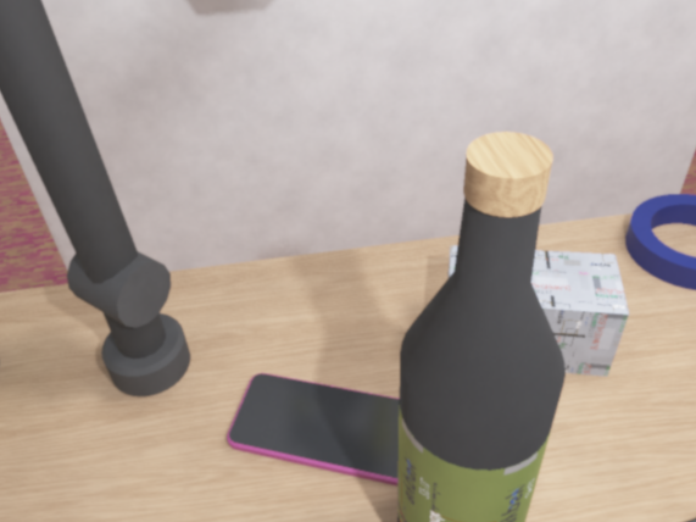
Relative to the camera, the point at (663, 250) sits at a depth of 607 mm.
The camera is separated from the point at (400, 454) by 368 mm.
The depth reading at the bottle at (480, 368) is 285 mm.
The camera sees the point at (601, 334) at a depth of 507 mm.
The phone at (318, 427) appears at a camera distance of 502 mm.
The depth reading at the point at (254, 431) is 502 mm.
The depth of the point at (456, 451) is 312 mm.
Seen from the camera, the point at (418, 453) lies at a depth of 335 mm.
